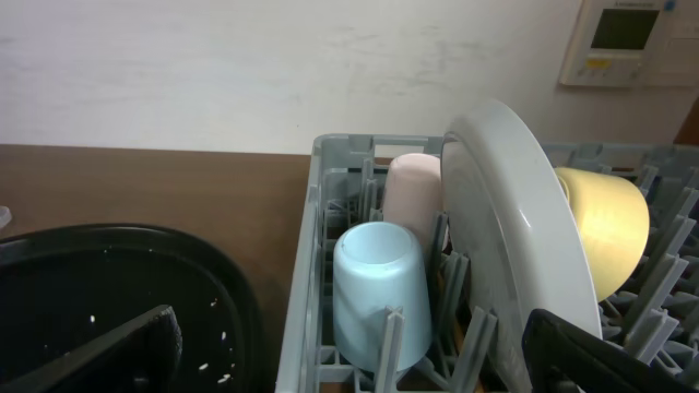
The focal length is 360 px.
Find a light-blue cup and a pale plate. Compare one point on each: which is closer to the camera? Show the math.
Light-blue cup: pixel (376, 285), depth ≈ 20.9 cm
Pale plate: pixel (502, 218), depth ≈ 14.9 cm
Depths: 14.9 < 20.9
Closer: pale plate
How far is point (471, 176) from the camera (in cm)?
18.1
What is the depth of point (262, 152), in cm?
63.0
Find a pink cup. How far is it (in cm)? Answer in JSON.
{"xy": [413, 191], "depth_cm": 31.8}
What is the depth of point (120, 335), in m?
0.074
